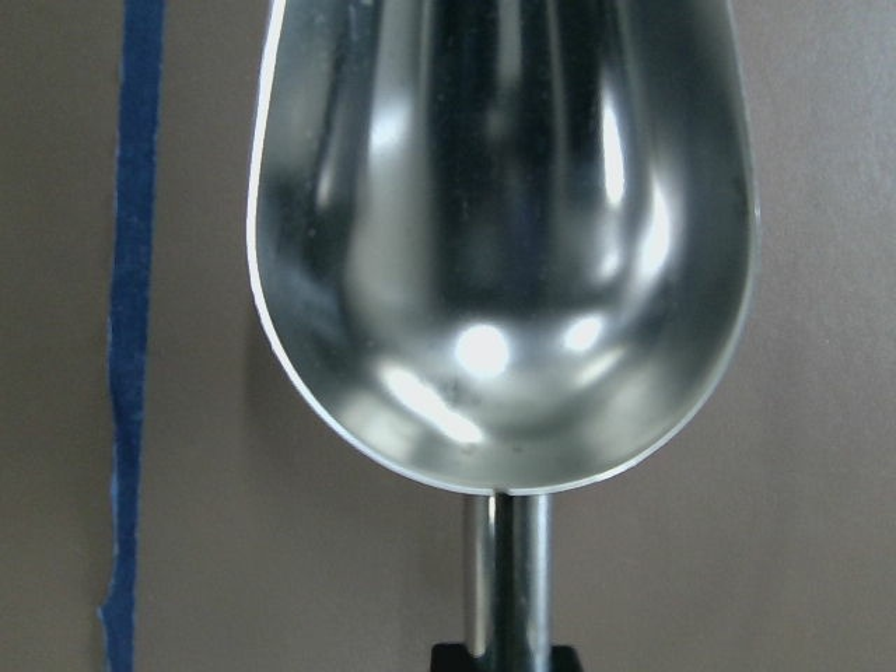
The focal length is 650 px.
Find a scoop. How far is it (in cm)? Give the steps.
Position in the image: (501, 203)
Opposite edges: (268, 336), (737, 336)
Span in the image = 737 − 268 = 469 px
Real span ≈ 9.7 cm
Depth = focal length × real span / span in the image = 650 × 9.7 / 469 = 13.4 cm
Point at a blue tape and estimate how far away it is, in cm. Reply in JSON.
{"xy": [142, 59], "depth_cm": 16.5}
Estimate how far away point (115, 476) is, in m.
0.177
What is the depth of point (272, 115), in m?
0.135
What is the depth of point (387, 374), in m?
0.128
